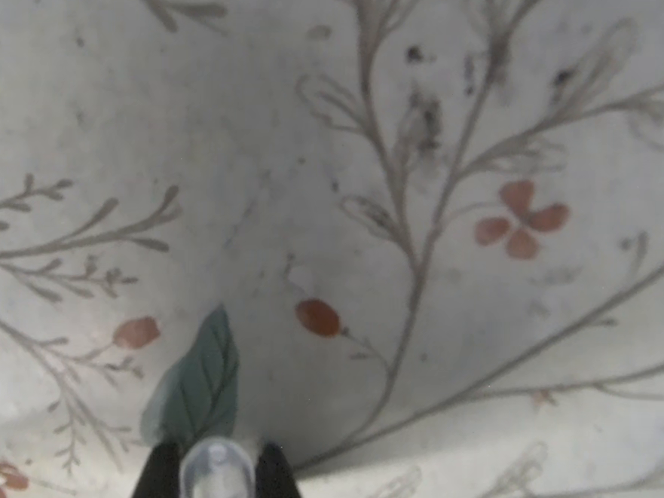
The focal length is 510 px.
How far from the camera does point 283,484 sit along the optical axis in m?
0.086

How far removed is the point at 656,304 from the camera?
0.092m

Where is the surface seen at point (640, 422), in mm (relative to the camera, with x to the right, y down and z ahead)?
(50, 26, 103)

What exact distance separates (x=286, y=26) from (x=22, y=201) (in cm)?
4.7

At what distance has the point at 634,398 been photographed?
101 millimetres

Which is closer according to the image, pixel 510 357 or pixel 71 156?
pixel 71 156

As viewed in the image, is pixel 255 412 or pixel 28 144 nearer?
pixel 28 144

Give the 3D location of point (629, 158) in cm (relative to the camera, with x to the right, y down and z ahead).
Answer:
(4.0, -1.3, 8.0)

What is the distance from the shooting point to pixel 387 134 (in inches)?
2.91

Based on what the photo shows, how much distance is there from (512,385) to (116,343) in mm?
67

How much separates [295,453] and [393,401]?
0.021m

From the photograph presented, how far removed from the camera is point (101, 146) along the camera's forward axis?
69 millimetres

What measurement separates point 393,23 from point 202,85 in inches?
1.05

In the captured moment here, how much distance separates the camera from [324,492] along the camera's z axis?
10.5 centimetres

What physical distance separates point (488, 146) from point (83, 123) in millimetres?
58

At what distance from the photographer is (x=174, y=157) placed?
0.233ft

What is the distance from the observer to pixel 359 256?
82 millimetres

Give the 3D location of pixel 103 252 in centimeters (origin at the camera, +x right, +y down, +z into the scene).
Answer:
(-3.7, 0.1, 7.6)

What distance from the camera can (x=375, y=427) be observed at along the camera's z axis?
98 millimetres

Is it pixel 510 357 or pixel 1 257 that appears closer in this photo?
pixel 1 257

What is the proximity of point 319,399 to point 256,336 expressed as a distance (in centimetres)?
1.6
